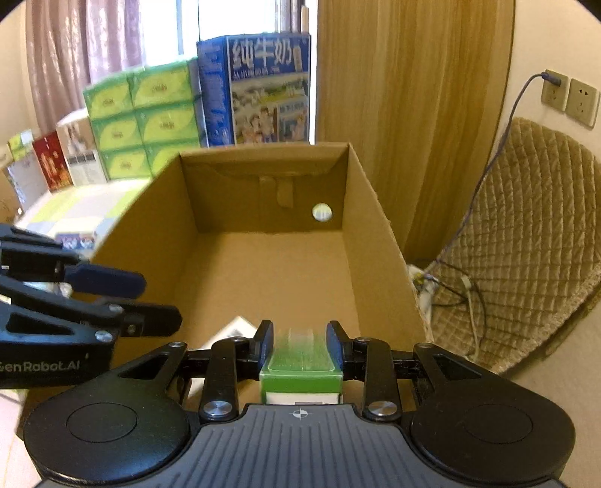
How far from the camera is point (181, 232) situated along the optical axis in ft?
1.08

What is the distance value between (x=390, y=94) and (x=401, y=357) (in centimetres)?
63.2

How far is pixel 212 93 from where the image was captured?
422mm

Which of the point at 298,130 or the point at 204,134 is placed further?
the point at 298,130

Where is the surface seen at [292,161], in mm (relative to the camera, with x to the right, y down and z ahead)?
(-8, -114, 314)

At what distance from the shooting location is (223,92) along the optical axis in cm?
40.7

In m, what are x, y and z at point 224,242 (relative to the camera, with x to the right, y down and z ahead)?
(-0.102, -0.025, 0.373)

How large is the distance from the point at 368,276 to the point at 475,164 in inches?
25.91

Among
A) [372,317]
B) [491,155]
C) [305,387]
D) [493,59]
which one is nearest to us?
[305,387]

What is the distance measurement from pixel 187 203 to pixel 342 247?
210 millimetres

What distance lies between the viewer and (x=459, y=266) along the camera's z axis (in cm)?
66.2

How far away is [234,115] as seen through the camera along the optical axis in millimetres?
440

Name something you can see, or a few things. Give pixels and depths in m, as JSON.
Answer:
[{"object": "green box", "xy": [300, 360], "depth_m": 0.098}, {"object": "quilted cushion", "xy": [533, 232], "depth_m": 0.419}, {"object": "blue milk carton", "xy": [263, 86], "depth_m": 0.449}]

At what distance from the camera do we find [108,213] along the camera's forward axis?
44.8cm

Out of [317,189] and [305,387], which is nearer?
[305,387]

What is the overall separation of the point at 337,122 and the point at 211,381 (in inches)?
25.16

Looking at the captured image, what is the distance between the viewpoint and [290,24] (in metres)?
0.95

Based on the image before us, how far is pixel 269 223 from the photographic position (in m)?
0.38
